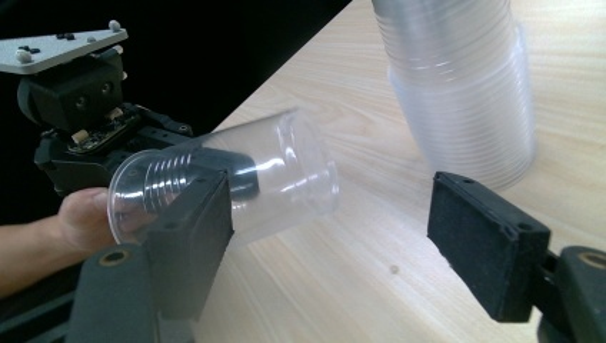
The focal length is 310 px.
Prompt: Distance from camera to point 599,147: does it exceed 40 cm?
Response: No

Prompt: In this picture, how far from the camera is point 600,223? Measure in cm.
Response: 16 cm

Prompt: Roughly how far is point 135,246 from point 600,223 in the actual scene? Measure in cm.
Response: 22 cm

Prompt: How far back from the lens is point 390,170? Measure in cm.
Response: 26 cm

